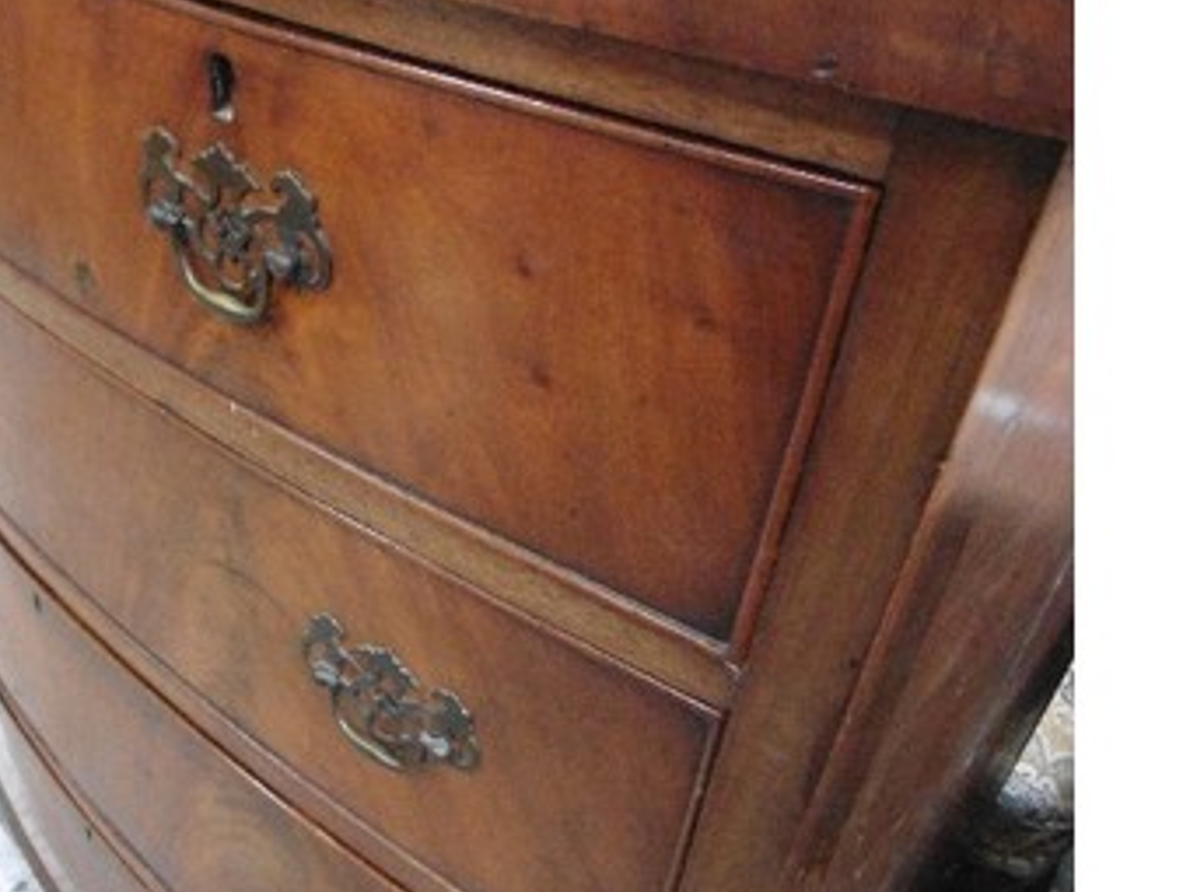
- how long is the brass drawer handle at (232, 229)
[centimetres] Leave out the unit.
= 9.5
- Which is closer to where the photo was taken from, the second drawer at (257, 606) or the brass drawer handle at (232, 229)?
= brass drawer handle
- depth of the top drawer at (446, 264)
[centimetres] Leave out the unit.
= 53.9
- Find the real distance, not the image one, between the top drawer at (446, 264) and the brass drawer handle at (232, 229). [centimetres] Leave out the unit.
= 11.1
